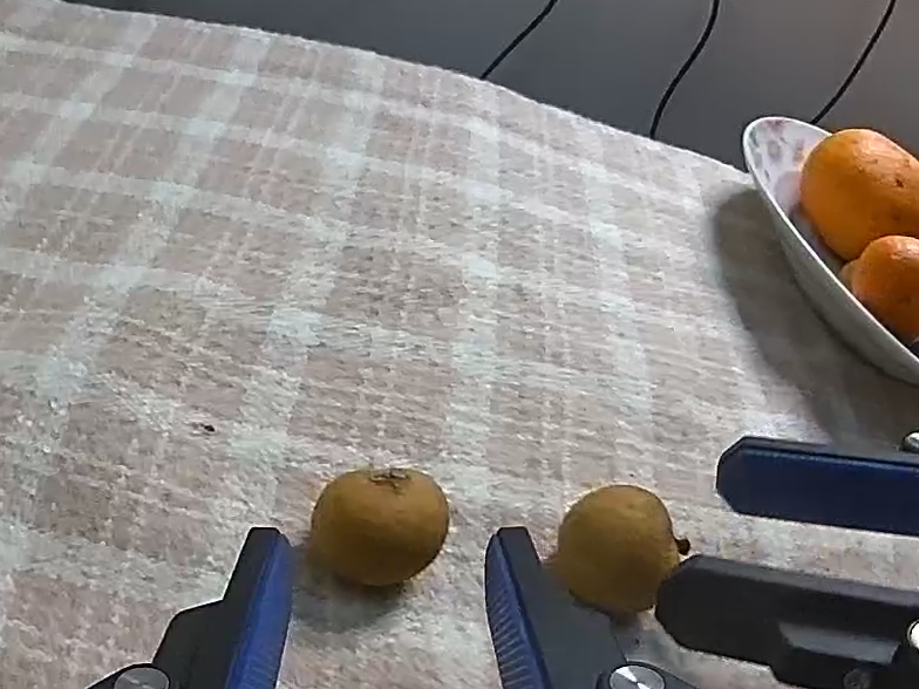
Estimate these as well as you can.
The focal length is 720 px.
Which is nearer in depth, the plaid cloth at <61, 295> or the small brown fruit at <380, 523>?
small brown fruit
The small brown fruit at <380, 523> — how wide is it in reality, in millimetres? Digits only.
27
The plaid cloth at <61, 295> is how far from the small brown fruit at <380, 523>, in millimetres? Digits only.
101
